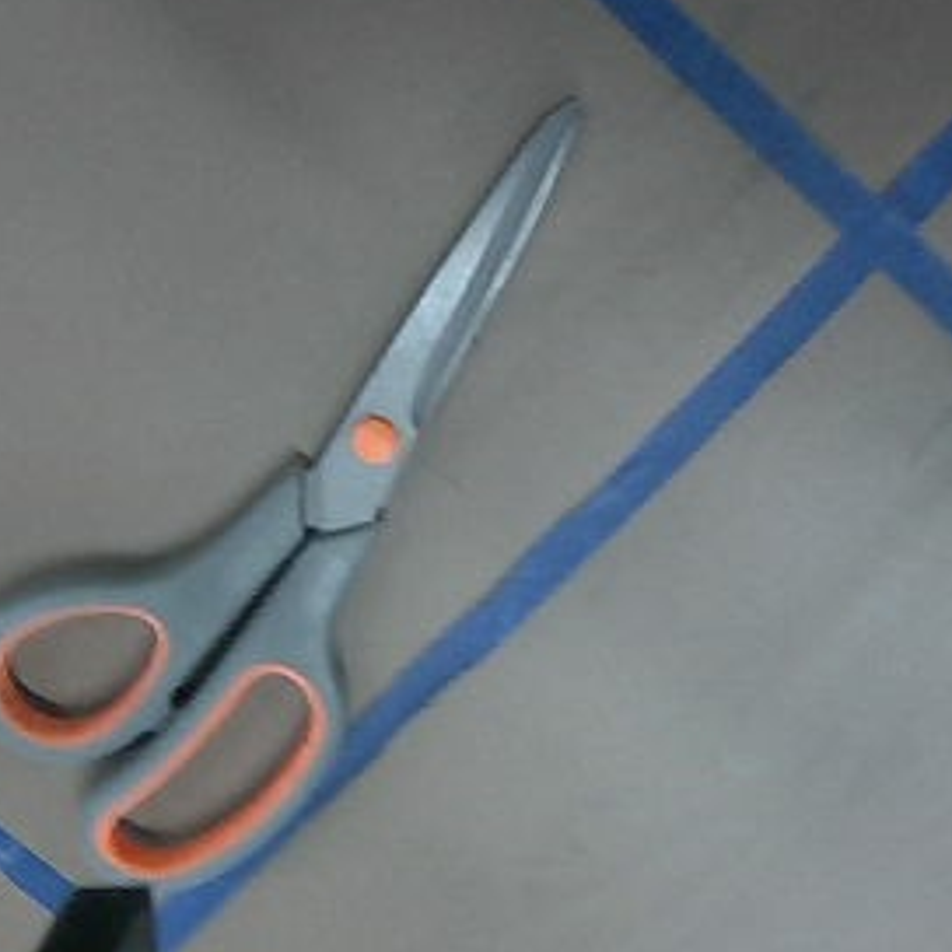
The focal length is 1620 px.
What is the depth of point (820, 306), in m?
0.32
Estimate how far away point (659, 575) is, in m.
0.34
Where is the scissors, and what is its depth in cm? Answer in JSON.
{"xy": [180, 677], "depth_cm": 33.9}
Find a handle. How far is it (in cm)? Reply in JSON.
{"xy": [281, 652], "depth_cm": 33.5}
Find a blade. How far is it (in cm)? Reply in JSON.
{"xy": [358, 467], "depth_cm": 32.5}
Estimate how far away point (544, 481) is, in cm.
33.6
